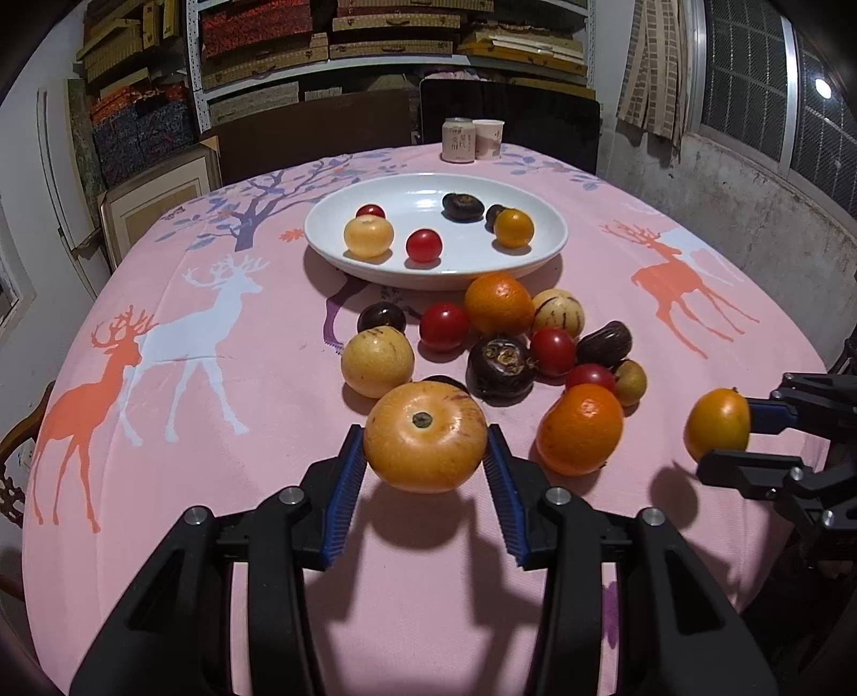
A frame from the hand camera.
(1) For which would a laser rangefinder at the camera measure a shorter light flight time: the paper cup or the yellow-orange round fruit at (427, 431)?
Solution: the yellow-orange round fruit
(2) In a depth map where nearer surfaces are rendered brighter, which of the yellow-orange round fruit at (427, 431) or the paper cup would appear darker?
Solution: the paper cup
